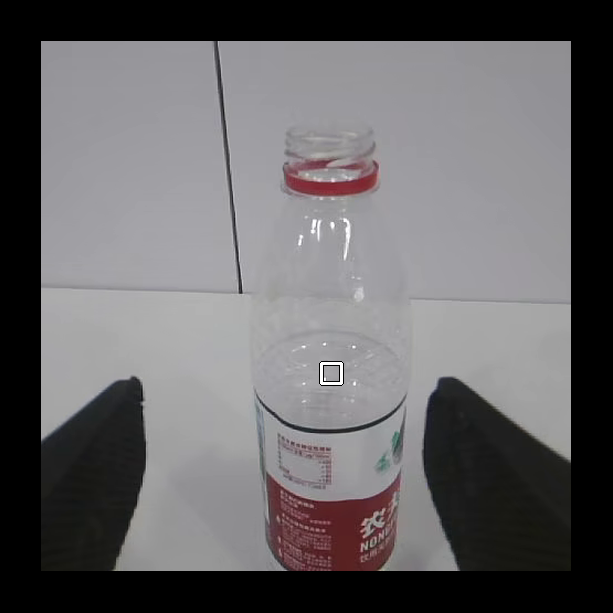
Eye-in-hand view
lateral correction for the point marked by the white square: 0.018 meters to the right
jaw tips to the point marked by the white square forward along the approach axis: 0.061 meters
